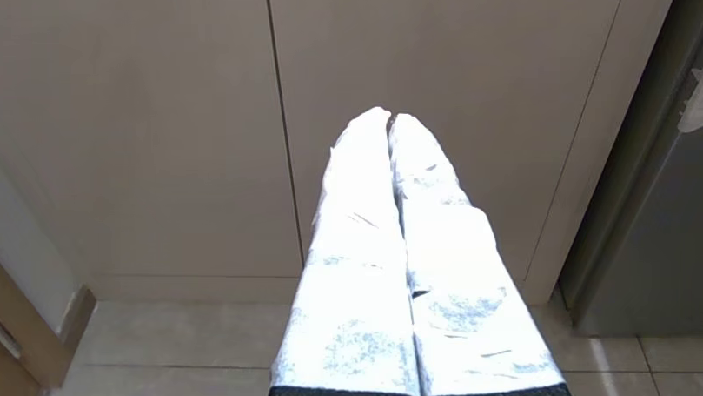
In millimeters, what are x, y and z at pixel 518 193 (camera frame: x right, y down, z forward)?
(291, -10, 1004)

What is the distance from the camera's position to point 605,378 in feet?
3.92

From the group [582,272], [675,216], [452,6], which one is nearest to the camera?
[452,6]

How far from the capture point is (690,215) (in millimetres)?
914

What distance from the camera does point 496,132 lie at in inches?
35.12

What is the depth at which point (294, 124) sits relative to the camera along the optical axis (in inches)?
34.45

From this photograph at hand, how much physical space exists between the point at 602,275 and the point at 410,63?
56.6 centimetres

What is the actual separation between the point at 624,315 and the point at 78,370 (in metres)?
1.14

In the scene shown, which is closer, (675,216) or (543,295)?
(675,216)

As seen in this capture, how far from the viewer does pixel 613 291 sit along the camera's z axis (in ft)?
3.58

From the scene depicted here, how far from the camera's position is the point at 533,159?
3.077 feet

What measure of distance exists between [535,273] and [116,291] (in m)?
0.92

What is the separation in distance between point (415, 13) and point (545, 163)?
37.0 centimetres

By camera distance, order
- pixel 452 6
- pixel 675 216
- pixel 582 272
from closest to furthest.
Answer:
pixel 452 6 → pixel 675 216 → pixel 582 272

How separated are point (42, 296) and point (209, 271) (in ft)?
1.06

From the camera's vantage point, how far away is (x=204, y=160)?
3.075 feet

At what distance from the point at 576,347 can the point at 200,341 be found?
0.81 m

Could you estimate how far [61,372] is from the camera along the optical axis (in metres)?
1.18

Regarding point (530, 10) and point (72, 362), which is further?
point (72, 362)

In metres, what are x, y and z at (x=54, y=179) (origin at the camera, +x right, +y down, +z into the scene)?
(-0.519, -0.033, 0.973)

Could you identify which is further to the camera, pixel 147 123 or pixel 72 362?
pixel 72 362

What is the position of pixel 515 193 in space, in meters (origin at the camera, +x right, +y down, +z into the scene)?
(0.286, -0.010, 1.004)

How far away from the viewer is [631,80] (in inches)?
32.13
